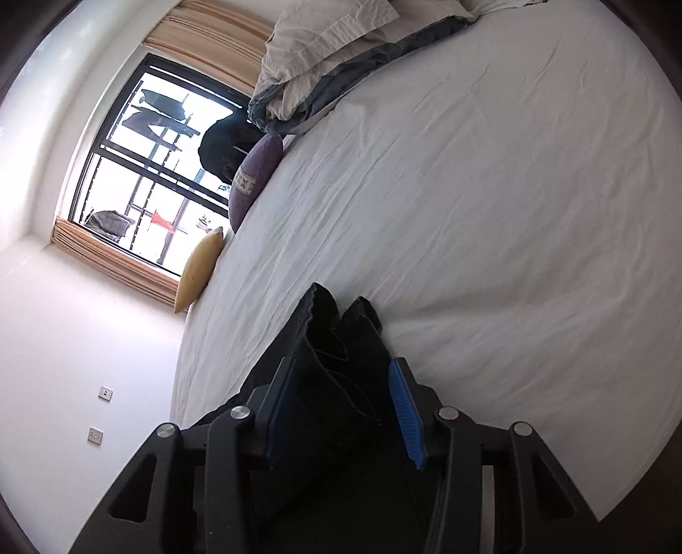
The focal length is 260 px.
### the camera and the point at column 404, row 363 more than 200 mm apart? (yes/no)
no

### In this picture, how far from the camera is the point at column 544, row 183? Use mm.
124 mm

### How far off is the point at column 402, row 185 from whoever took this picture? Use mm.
247 mm

